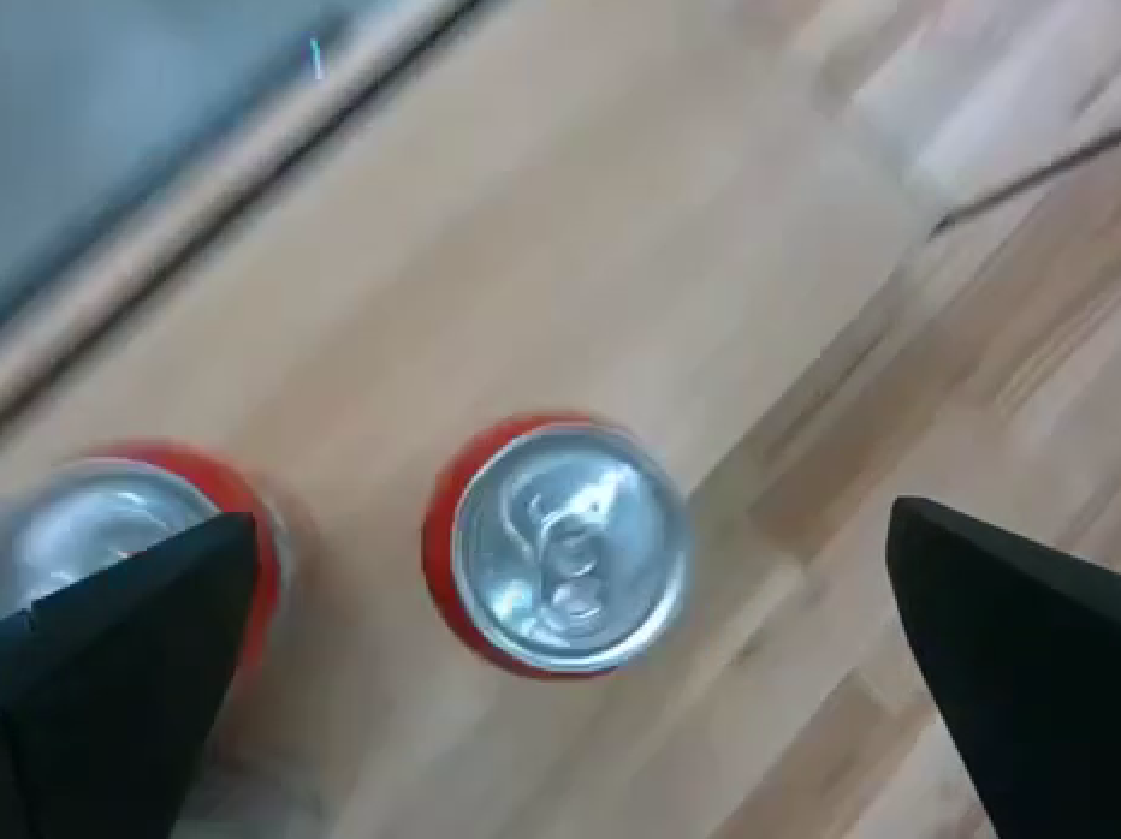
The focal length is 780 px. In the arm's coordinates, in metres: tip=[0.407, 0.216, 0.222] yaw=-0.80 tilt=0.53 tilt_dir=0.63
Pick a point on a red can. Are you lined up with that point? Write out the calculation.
Red can: at (564, 546)
Spot straight below the gripper: (505, 549)
Gap right in the picture ≈ 0.013 m
Gap up in the picture ≈ 0.000 m
Picture right, in the arm's axes = (cos(yaw), sin(yaw)) = (cos(-0.80), sin(-0.80)) = (0.697, -0.717)
Picture up, in the arm's axes = (-sin(yaw), cos(yaw)) = (0.717, 0.697)
Move = gap right · picture right + gap up · picture up = 0.013 · (0.697, -0.717) + 0.000 · (0.717, 0.697) = (0.009, -0.009) m
Goal = tip + move = (0.407, 0.216) + (0.009, -0.009) = (0.416, 0.207) m
Distance to move = √(0.009² + (-0.009)²) = 0.013 m
Lined up (within 0.02 m)? 0.013 < 0.02, so yes
